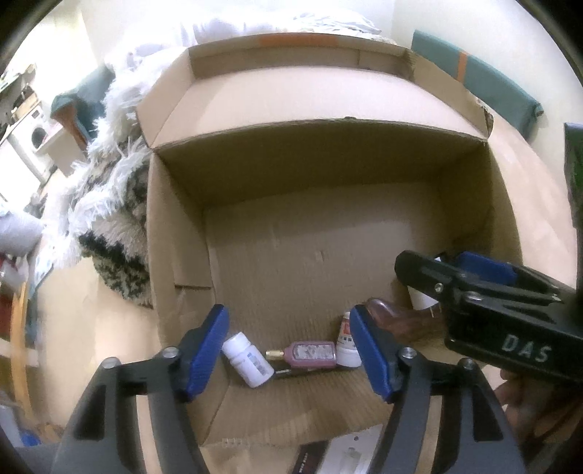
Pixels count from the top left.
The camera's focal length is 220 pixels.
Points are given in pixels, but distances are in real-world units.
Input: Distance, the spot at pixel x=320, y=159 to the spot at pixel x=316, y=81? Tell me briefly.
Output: I get 3.2 inches.
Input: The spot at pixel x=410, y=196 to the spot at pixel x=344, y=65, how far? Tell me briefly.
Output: I'd say 7.3 inches.
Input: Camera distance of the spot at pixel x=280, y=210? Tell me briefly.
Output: Its depth is about 8.5 inches.
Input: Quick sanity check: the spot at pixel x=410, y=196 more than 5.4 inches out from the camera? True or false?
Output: True.
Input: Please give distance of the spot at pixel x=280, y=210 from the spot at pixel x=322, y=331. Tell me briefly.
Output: Looks like 4.8 inches.
